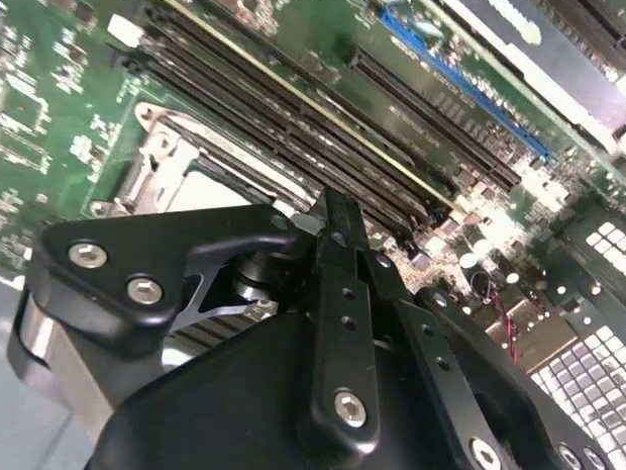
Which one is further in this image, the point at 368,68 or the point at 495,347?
the point at 368,68

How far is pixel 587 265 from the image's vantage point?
18.1 cm

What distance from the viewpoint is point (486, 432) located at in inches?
2.74

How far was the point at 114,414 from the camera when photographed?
2.18 inches

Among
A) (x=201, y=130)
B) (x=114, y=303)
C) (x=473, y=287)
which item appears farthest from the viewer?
(x=473, y=287)

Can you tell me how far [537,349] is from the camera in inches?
7.81

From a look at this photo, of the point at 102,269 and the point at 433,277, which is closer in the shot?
the point at 102,269

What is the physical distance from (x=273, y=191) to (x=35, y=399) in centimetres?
14.4

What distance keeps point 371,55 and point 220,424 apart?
0.139 meters

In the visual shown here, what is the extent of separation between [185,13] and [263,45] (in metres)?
0.031

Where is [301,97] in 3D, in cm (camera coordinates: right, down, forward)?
(-0.5, -5.7, 16.5)

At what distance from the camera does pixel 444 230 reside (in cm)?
17.7

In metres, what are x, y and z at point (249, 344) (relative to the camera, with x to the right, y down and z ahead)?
(-0.012, 0.021, 0.075)

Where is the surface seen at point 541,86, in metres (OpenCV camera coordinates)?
(0.056, -0.036, 0.097)

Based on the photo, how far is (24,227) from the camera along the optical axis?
0.201 m

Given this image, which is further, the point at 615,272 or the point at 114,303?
the point at 615,272

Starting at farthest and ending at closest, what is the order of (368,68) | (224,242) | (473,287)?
(473,287)
(368,68)
(224,242)

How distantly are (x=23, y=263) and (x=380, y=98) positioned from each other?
20.4 cm

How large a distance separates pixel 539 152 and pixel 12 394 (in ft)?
0.830

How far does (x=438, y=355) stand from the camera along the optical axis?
3.32 inches

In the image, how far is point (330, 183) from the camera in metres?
0.184

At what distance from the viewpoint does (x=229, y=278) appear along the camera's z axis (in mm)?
109

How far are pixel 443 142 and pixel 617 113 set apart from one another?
8.0 cm
